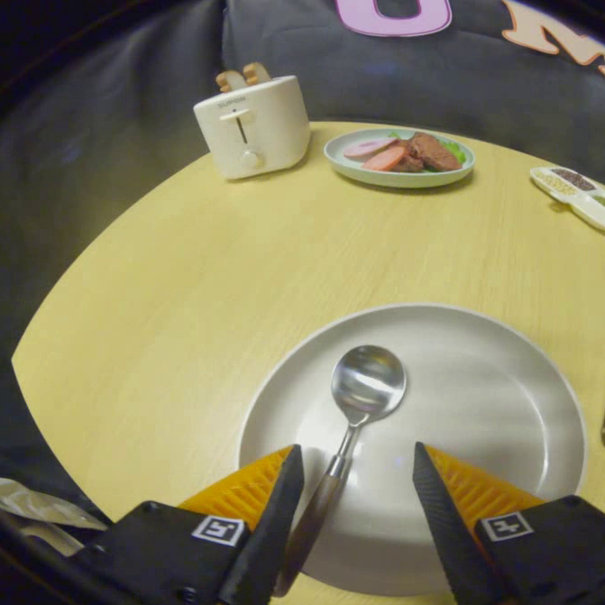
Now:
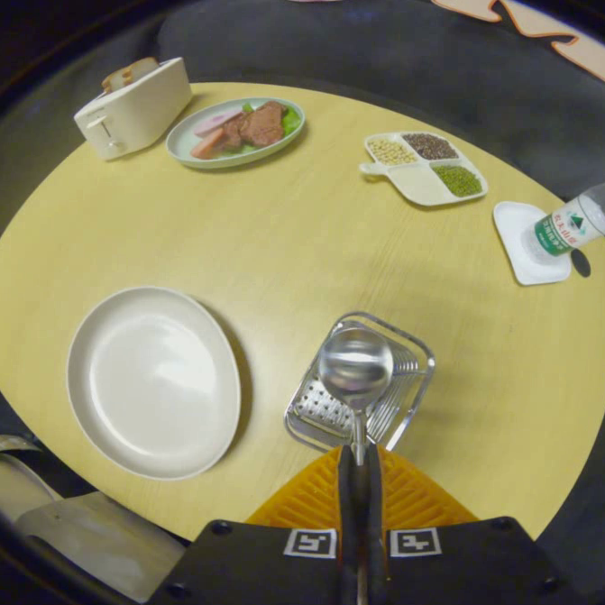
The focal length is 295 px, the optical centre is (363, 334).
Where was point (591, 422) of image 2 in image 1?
out of view
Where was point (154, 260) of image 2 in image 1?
[368, 277]
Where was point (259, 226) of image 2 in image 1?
[494, 245]
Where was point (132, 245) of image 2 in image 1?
[319, 261]
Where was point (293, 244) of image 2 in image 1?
[538, 263]
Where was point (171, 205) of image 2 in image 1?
[364, 220]
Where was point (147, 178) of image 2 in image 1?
[306, 196]
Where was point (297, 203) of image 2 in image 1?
[515, 225]
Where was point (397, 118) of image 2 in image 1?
[529, 157]
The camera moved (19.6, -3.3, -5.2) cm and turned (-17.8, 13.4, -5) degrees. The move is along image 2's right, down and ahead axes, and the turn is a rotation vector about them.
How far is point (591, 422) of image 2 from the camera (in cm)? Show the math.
Match in image 1: out of view, so can't triangulate
Depth by eye ~ 32.0 cm
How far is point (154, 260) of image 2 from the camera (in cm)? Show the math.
Match in image 1: (368, 277)
Lens distortion: too large to triangulate
Depth by eye ~ 26.8 cm
